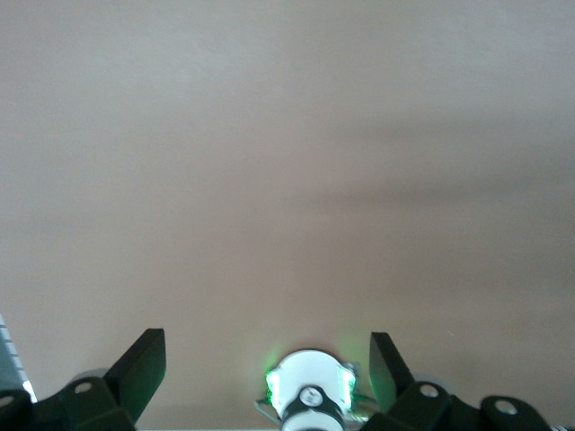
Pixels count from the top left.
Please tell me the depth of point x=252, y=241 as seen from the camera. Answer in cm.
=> 65.6cm
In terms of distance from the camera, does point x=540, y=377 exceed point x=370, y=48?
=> yes
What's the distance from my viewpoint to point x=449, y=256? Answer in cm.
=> 66.2cm
